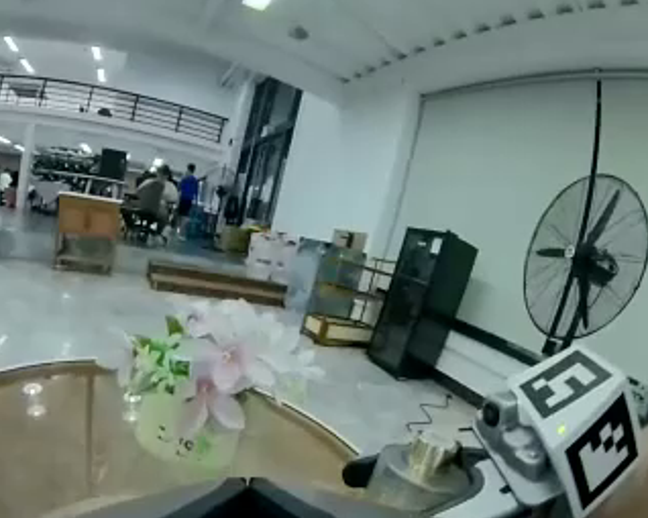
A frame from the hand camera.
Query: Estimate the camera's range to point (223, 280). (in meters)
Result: 3.179
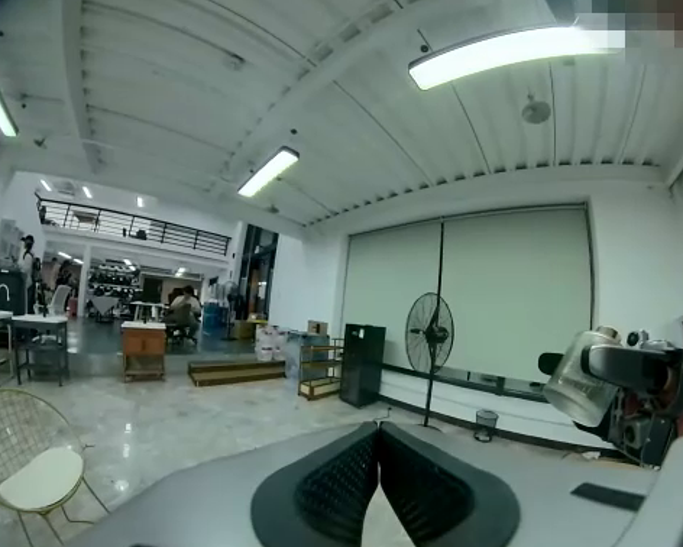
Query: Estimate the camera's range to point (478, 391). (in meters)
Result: 1.889
